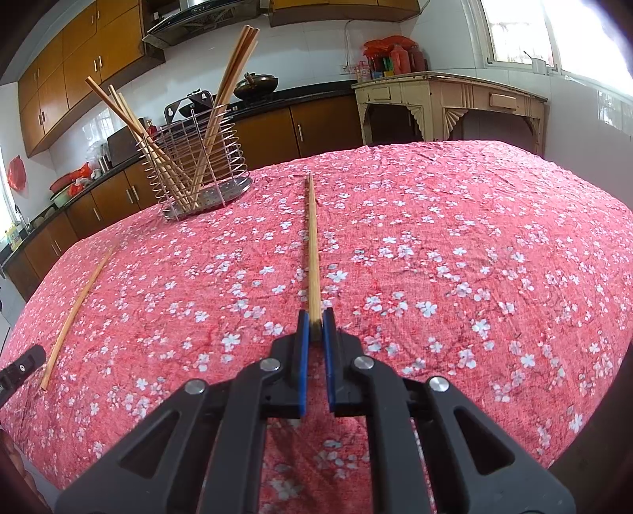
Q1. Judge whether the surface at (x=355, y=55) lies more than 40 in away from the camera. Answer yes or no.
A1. yes

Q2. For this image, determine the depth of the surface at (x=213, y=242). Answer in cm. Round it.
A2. 23

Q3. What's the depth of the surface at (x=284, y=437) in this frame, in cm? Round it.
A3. 8

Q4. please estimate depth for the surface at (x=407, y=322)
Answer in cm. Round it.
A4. 12

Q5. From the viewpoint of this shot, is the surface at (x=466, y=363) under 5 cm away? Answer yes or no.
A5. no

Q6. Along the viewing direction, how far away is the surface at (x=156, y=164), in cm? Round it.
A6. 27

